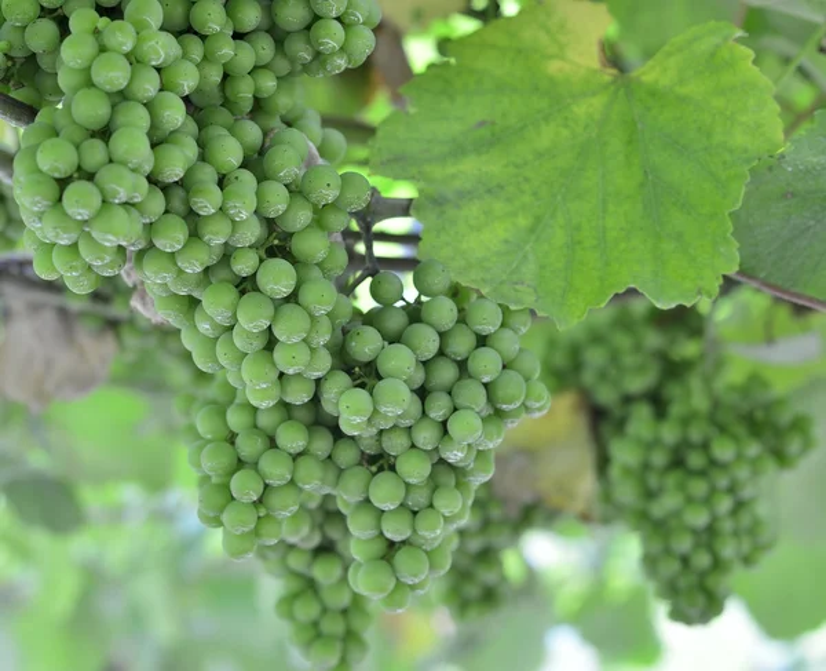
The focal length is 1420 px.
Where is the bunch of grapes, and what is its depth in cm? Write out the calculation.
Location: (680, 447)
Edge pixels: (620, 306), (722, 606)
Size in pixels = sqrt((722 - 620)^2 + (606 - 306)^2) = 317 px
Real size: about 15.5 cm
Distance = focal length * real size / size in pixels = 1420 * 15.5 / 317 = 69.4 cm
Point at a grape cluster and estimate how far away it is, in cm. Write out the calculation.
Location: (424, 422)
Edge pixels: (383, 601), (443, 267)
Size in pixels = sqrt((443 - 383)^2 + (601 - 267)^2) = 339 px
Real size: about 12.1 cm
Distance = focal length * real size / size in pixels = 1420 * 12.1 / 339 = 50.7 cm
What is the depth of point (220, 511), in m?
0.507
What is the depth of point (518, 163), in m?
0.548
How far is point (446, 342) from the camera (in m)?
0.508
